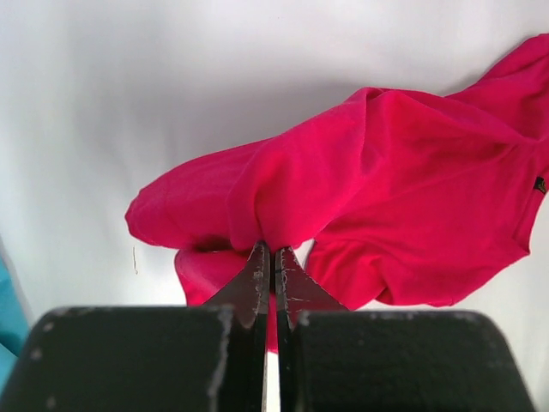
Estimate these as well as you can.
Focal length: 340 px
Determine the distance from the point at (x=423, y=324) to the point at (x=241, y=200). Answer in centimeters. ~12 cm
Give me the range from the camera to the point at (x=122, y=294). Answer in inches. About 11 in from the camera.
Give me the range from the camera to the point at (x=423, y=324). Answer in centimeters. Somewhere near 3 cm.
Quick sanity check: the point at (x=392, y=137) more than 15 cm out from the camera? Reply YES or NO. YES
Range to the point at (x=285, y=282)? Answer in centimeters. That's 10 cm.
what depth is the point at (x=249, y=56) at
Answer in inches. It's about 11 in away.
